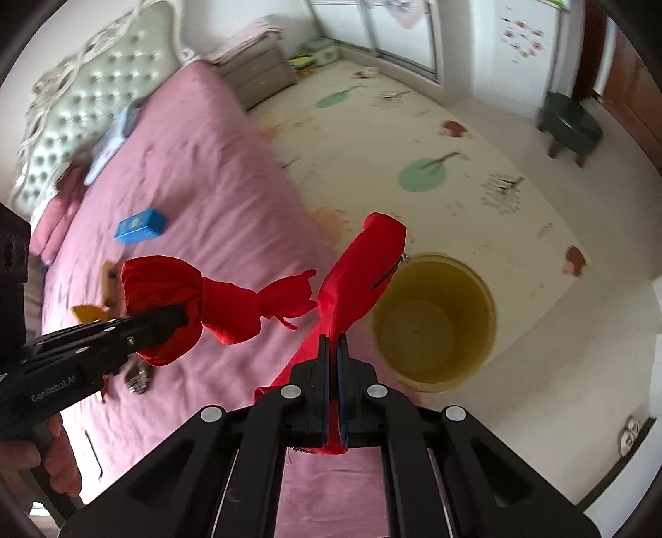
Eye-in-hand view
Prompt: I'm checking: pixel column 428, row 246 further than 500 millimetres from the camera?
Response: Yes

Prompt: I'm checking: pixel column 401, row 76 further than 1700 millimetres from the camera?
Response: No

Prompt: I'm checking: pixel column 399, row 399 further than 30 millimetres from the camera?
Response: Yes

